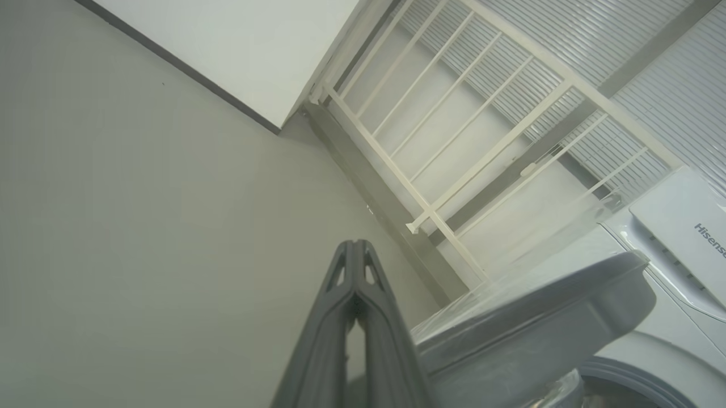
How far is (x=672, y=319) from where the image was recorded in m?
0.363

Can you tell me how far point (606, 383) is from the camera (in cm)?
40.9

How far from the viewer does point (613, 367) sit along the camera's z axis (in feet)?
1.298

